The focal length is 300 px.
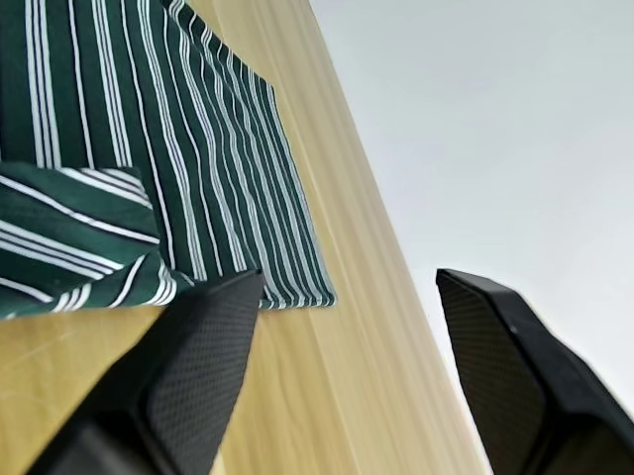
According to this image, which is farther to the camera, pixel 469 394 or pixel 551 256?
pixel 551 256

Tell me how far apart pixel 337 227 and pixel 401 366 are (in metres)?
0.229

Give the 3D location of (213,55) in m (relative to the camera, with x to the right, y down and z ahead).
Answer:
(-0.112, -0.205, 0.308)

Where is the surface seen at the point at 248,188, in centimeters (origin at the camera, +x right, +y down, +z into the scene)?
(-7.0, -6.3, 28.2)

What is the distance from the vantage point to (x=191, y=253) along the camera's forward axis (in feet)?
0.637

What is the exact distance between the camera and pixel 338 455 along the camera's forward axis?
259mm

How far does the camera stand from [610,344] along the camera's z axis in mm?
514

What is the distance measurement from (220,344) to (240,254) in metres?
0.170

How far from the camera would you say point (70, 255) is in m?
0.114

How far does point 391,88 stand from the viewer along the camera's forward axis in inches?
24.91

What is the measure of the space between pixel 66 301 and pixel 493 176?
0.639 m

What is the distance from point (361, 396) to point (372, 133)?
1.753 ft

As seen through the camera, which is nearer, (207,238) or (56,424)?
(56,424)

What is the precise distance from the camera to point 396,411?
15.06 inches

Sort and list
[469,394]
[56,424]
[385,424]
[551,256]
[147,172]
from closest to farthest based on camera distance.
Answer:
[469,394] → [56,424] → [147,172] → [385,424] → [551,256]

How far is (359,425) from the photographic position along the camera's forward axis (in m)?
0.304

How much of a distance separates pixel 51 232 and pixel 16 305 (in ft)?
0.094

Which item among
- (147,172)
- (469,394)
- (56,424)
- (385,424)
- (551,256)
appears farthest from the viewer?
(551,256)

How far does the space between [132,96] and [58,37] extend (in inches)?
1.70

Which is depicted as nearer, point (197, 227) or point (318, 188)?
point (197, 227)

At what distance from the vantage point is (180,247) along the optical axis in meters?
0.188

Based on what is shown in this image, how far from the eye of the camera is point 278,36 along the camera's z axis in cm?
49.7

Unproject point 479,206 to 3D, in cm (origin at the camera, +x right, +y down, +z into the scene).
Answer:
(30.1, -9.5, 57.9)
